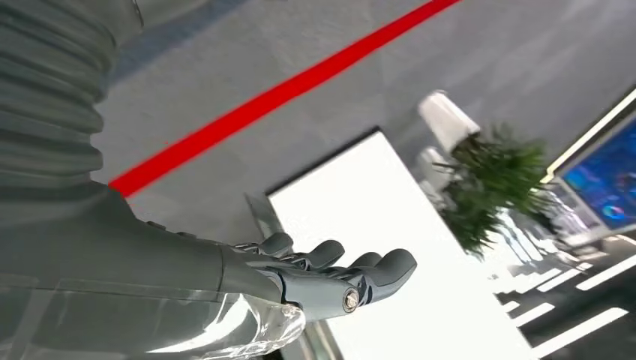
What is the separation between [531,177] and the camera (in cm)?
230.2
